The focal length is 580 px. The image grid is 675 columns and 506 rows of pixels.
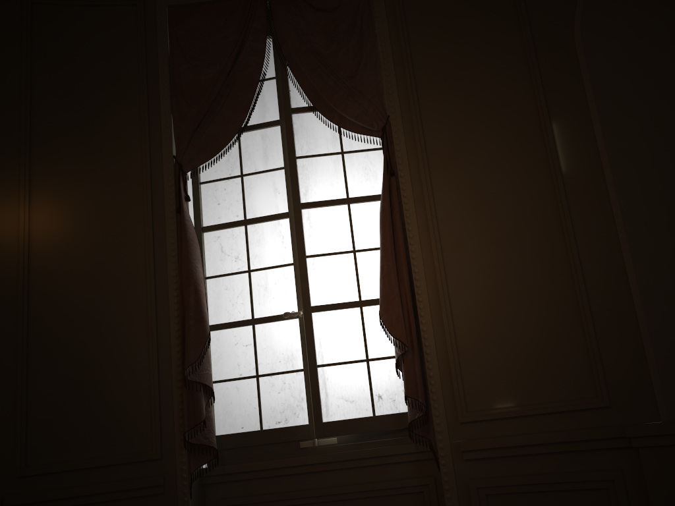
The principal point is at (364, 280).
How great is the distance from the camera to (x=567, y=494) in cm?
259

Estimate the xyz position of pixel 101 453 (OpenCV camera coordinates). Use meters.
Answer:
(-1.36, 0.90, 3.04)

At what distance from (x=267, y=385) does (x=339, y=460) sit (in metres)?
0.59

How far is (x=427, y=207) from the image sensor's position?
3.09 metres

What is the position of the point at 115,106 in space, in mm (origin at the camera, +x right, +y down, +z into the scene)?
(-1496, -1044, 3514)

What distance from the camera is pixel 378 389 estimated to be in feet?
10.5

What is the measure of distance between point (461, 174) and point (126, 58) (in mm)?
2201

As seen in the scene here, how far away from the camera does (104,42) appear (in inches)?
142

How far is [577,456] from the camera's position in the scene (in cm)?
259

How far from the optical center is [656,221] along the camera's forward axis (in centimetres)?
274

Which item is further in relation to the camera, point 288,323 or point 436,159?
point 288,323

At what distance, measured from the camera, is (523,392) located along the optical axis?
2748mm

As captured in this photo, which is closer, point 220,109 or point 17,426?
point 17,426

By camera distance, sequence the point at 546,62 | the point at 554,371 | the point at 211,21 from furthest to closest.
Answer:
the point at 211,21 > the point at 546,62 > the point at 554,371

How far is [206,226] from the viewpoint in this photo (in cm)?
362

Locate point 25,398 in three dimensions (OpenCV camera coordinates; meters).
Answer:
(-1.75, 0.61, 3.01)

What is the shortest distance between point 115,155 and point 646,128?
2906 mm

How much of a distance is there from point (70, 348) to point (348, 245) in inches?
63.2

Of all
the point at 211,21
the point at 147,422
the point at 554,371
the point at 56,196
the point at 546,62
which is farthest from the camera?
the point at 211,21

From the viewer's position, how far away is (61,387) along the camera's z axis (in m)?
3.08

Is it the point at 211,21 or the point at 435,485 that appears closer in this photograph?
the point at 435,485

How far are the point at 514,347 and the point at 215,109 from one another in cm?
222

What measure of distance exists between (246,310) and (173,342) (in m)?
0.47
